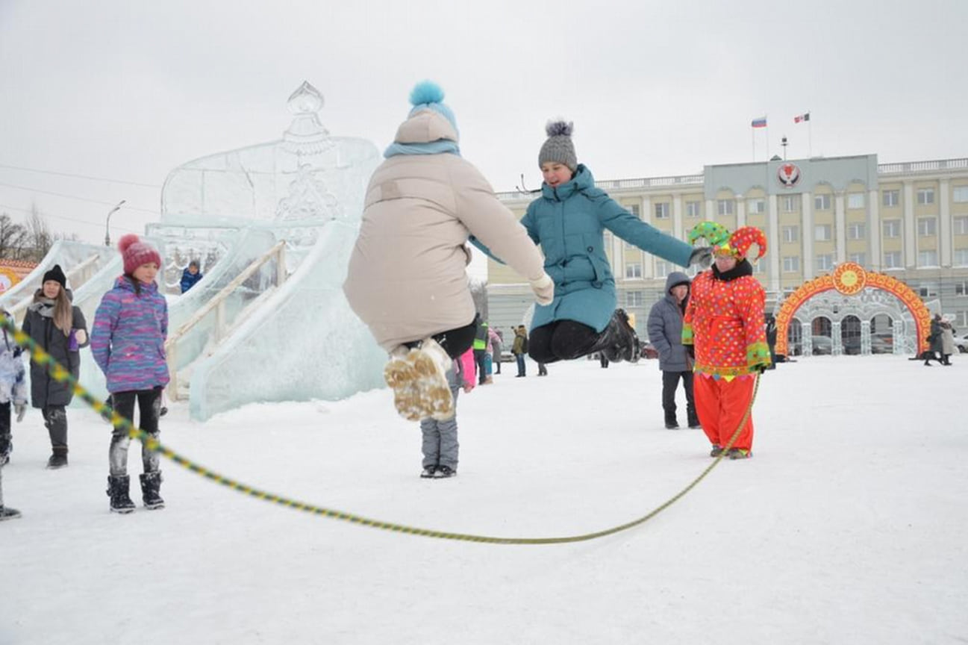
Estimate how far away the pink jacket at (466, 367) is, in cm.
734.8
